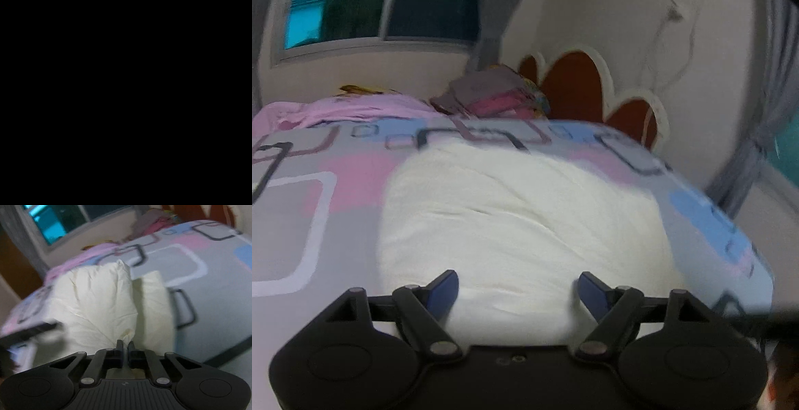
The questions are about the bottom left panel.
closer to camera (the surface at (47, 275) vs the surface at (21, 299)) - The surface at (47, 275)
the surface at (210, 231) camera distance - 18 inches
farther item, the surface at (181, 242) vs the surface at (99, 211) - The surface at (99, 211)
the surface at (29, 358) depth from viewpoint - 12 inches
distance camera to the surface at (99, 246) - 38 inches
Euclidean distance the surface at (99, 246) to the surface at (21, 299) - 90 inches
